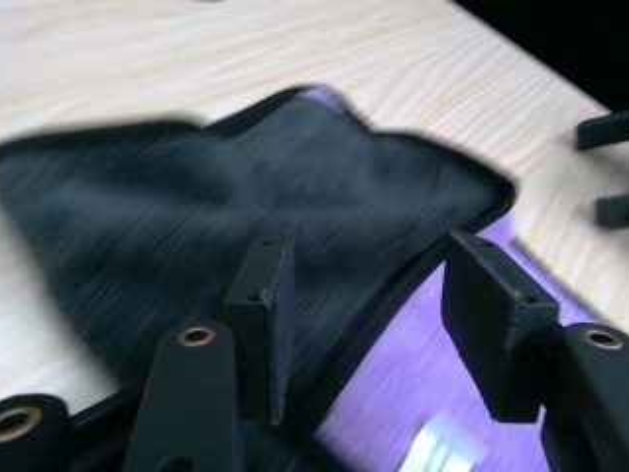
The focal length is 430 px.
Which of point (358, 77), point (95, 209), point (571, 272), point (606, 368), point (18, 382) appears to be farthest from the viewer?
point (358, 77)

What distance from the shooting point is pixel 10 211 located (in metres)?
0.162

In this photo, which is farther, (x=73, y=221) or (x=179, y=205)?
(x=179, y=205)

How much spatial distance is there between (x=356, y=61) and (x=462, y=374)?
9.23 inches

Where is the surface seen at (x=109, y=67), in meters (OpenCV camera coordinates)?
(-0.114, -0.093, 0.241)

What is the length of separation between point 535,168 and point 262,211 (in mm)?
213

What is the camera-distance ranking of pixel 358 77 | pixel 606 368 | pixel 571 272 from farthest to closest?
pixel 358 77, pixel 571 272, pixel 606 368

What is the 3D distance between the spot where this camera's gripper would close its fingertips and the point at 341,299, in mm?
71

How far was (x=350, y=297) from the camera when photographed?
0.598 ft

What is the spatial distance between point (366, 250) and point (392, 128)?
0.380ft

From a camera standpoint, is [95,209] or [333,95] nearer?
[95,209]

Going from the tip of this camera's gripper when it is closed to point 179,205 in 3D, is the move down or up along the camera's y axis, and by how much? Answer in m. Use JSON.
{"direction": "up", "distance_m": 0.020}

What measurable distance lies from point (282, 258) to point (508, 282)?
0.044 m

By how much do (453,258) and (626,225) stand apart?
235mm

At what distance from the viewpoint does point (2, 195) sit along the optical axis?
0.163 meters

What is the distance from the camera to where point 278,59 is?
29.0cm

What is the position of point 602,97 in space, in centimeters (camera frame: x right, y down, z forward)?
(32.9, -15.8, 46.8)

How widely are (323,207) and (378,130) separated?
3.40 inches

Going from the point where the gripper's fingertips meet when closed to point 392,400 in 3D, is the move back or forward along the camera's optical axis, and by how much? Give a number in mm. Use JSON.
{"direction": "forward", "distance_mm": 53}

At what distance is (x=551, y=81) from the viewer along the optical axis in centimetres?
39.3

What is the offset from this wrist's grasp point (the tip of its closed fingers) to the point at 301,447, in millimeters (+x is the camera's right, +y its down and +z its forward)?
(-19, 58, 19)

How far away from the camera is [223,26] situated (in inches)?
11.69

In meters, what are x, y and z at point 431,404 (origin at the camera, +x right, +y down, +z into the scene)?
(0.047, 0.068, 0.169)

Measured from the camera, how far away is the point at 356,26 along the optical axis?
34.8cm

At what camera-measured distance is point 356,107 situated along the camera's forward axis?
0.924ft

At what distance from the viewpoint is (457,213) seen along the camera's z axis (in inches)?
8.92

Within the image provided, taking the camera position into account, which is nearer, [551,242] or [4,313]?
[4,313]
